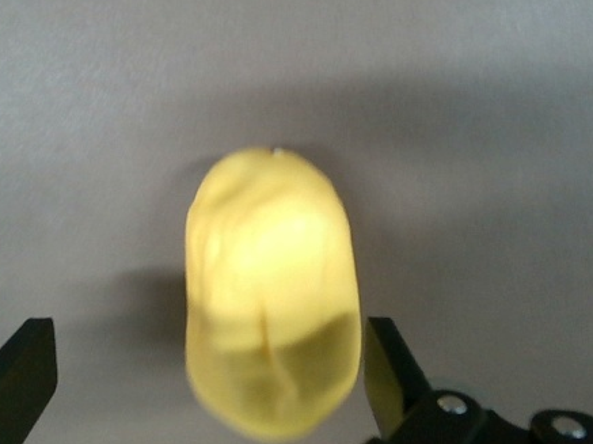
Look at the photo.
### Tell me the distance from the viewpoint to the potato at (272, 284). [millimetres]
Estimated at 139 millimetres.

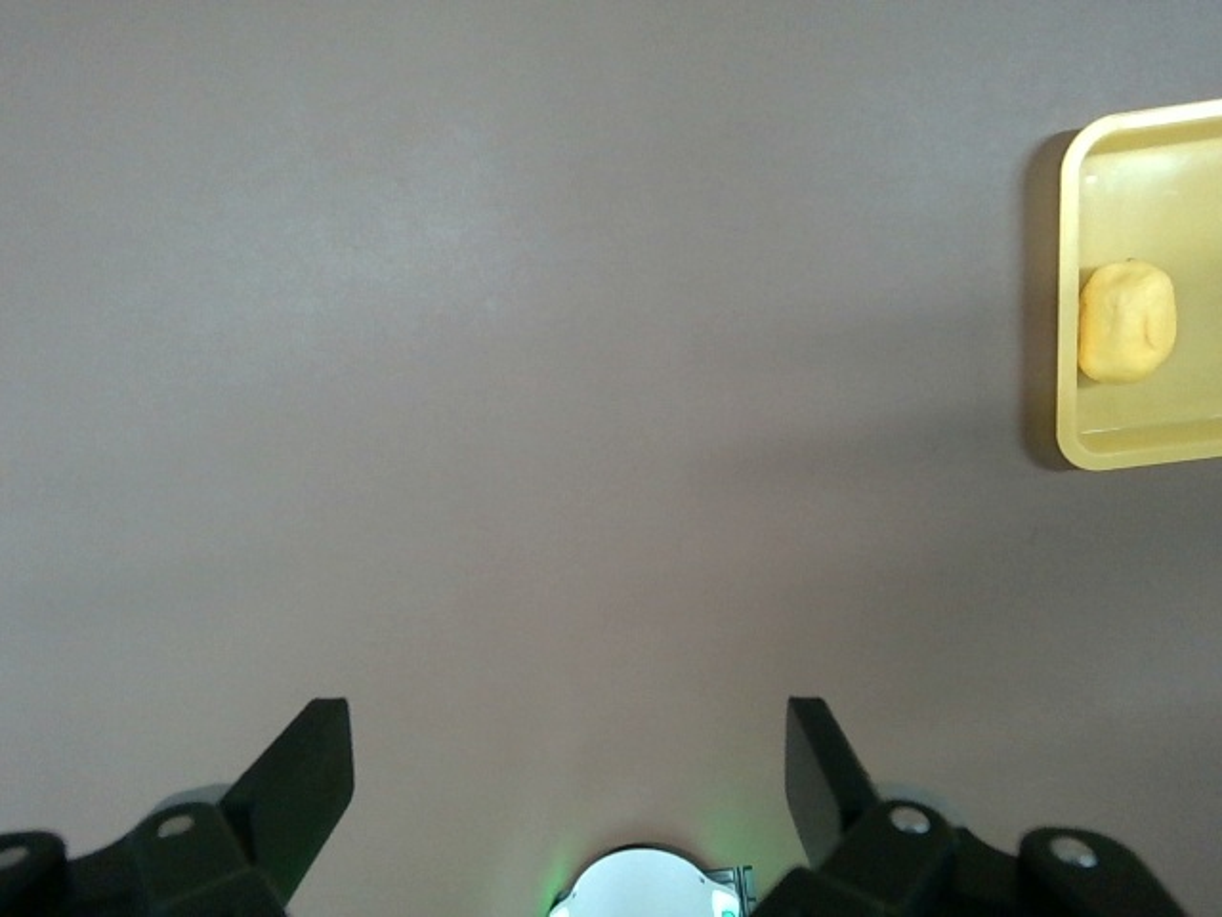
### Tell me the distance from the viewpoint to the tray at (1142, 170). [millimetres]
Estimated at 552 millimetres.

